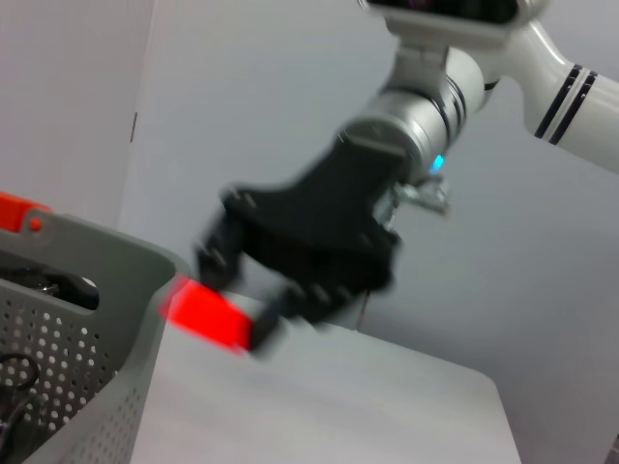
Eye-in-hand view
Question: is point 179,334 behind point 465,223 depth-wise
Answer: no

Question: is point 616,221 behind point 386,422 depth-wise
Answer: yes

Question: is point 84,319 behind point 126,435 depth-wise
Answer: yes

Question: Report the depth value at point 264,82. [centimetres] Tell me briefly.
Answer: Point 264,82 sits about 80.6 centimetres away.

